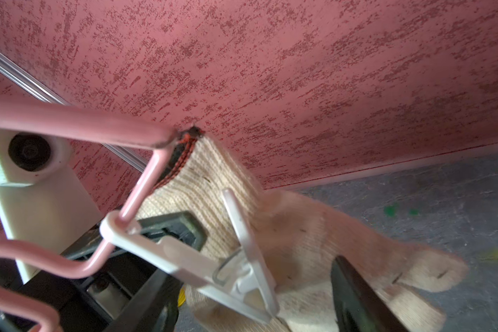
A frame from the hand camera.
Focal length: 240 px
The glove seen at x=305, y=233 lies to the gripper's right.
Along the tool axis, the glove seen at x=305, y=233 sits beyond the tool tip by 1.7 centimeters.
